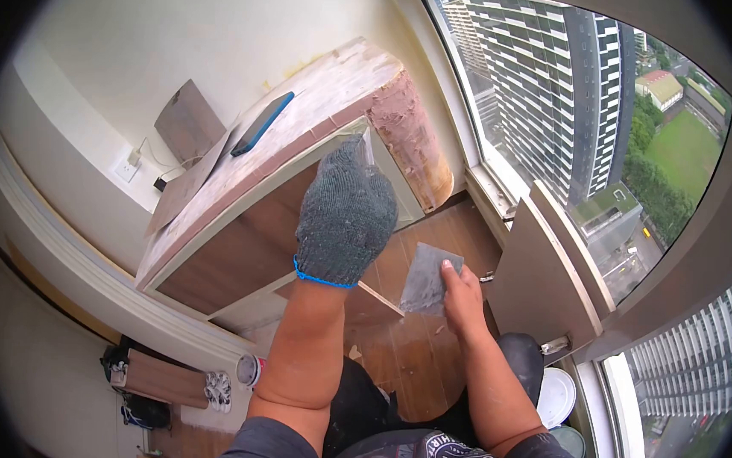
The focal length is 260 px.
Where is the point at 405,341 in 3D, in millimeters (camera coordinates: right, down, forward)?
(151, 431, 932)

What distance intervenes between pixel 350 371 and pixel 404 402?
0.386m

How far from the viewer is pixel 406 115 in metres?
0.332

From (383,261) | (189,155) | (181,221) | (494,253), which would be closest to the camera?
(181,221)

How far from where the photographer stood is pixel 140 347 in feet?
3.499

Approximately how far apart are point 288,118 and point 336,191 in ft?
0.862

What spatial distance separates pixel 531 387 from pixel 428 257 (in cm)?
31.3

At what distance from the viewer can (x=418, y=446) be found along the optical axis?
0.264m

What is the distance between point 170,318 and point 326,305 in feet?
3.983

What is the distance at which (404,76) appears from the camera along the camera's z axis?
309 mm

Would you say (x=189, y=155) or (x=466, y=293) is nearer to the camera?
(x=466, y=293)

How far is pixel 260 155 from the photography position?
0.365 metres

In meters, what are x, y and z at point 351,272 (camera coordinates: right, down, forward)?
(-0.012, 0.038, 0.227)

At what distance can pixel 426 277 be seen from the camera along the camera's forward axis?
0.433m

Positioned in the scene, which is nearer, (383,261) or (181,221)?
(181,221)

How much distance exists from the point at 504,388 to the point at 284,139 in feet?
1.609

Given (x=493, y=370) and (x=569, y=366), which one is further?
(x=569, y=366)

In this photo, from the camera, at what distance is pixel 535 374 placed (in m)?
0.341

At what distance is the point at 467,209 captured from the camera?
112.8 centimetres

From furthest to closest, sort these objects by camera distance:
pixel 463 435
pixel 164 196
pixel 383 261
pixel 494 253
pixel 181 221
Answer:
pixel 383 261 → pixel 494 253 → pixel 164 196 → pixel 181 221 → pixel 463 435

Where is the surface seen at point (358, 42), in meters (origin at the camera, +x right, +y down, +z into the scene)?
(-0.022, -0.474, 0.542)

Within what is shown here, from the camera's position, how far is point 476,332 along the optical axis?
1.116 feet

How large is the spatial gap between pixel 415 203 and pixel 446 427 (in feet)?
1.454
